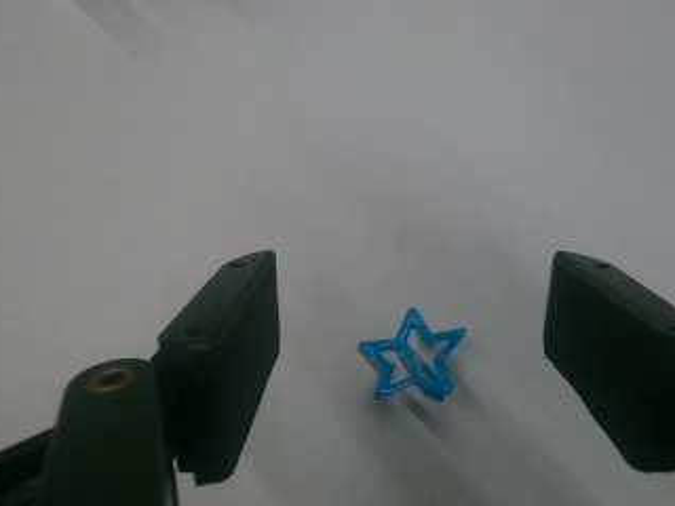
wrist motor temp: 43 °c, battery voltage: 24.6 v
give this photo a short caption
blue star between gripper fingers
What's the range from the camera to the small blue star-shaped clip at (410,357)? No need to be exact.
13 centimeters
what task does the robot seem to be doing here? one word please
grasping
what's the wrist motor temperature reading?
43 °c
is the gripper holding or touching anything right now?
no, its fingers are open and not touching anything.
